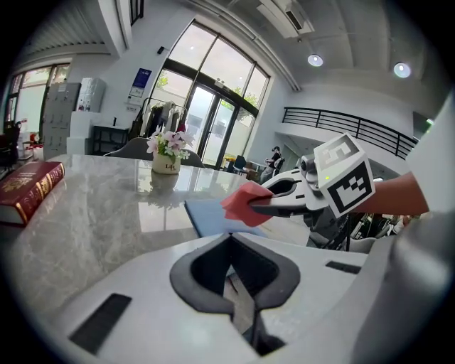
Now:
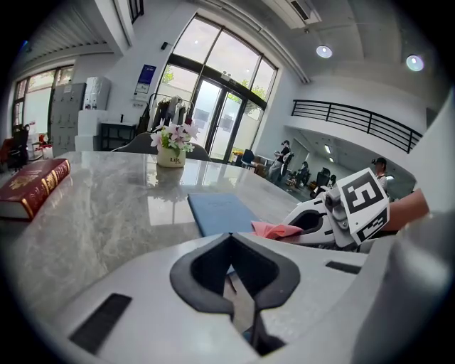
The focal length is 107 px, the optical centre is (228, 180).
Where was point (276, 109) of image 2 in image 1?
[267, 116]
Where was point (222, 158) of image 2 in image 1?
[214, 164]
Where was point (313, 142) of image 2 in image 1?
[302, 148]
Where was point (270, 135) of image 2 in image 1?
[261, 141]
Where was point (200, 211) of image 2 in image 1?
[197, 217]
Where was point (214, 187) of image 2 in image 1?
[207, 193]
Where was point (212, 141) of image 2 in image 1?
[204, 147]
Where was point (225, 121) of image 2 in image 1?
[217, 127]
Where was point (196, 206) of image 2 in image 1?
[194, 212]
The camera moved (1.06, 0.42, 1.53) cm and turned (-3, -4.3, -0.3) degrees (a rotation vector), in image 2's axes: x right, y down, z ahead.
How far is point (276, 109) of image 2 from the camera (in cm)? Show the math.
In image 1: (267, 116)
Lens distortion: too large to triangulate
Depth by eye ≈ 344.7 cm
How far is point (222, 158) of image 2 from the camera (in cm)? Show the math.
In image 1: (214, 164)
Lens distortion: small
Corrected for the turn = (214, 164) rotated by (3, 4.3, 0.3) degrees = (222, 158)
Shift in x = 222 - 222 = 0 px, too small to triangulate
Depth by eye ≈ 371.8 cm
